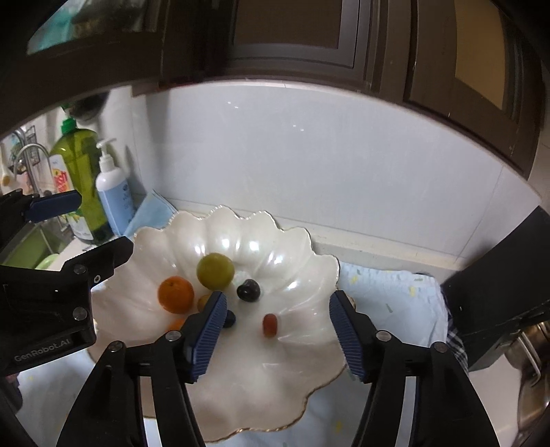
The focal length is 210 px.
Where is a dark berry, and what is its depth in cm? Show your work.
Location: (249, 291)
Endpoints: (242, 283), (257, 300)
Apparent size = √((257 − 242)² + (300 − 283)²) = 23 px
True size ≈ 2.6 cm
Distance from the camera = focal length × true size ÷ apparent size = 210 × 2.6 ÷ 23 = 23.7 cm
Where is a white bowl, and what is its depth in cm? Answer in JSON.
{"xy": [258, 382], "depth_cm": 16.6}
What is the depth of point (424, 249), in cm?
28.7
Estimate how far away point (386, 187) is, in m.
0.246
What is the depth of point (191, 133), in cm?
25.4
